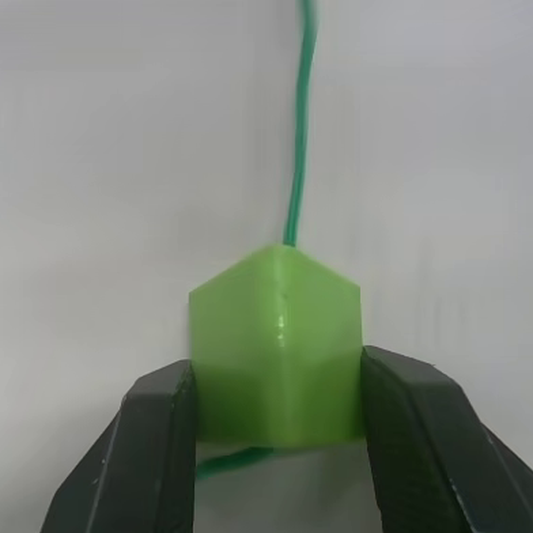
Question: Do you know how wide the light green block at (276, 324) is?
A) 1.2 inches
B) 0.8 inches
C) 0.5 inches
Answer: A)

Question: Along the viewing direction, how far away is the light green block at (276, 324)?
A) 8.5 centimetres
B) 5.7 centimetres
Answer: A)

